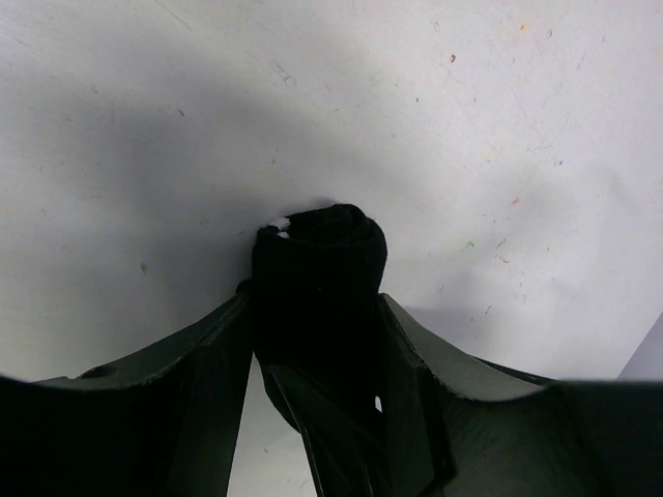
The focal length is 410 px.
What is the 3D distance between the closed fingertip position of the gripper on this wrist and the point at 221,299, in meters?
0.04

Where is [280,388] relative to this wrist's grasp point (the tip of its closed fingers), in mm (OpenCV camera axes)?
(-13, 35, 6)

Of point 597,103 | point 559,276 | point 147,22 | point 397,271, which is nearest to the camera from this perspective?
point 147,22

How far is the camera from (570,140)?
238 millimetres

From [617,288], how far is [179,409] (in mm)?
460

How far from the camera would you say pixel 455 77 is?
16.9 centimetres

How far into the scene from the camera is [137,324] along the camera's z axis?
0.14 meters

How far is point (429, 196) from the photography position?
19.2cm

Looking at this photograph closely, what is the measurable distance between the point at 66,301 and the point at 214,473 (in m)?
0.07

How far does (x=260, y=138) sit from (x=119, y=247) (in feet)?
0.19

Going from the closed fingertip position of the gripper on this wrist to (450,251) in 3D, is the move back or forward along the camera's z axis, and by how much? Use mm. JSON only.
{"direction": "forward", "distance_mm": 71}

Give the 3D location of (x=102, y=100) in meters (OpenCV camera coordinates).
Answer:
(-0.060, -0.040, 0.106)

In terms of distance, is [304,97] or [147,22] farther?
[304,97]

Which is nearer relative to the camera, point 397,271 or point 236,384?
point 236,384

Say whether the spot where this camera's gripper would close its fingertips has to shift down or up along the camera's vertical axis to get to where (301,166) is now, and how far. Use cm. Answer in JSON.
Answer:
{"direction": "up", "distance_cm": 4.9}

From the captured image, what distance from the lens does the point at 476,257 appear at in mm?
237

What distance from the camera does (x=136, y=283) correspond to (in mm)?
133

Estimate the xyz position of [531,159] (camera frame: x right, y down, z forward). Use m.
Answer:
(0.113, -0.051, 0.226)

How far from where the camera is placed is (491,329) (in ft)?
0.95

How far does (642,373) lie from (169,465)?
72.3 cm

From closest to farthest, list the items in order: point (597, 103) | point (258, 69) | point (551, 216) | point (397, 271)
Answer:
point (258, 69) < point (397, 271) < point (597, 103) < point (551, 216)

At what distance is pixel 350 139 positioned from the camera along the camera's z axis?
6.07 inches

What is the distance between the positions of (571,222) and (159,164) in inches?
10.90

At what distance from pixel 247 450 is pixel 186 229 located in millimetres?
126

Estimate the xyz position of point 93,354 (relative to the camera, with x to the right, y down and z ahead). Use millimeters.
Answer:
(-80, 35, 135)

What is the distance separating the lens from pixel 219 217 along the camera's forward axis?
0.455 ft

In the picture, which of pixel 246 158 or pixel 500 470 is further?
pixel 246 158
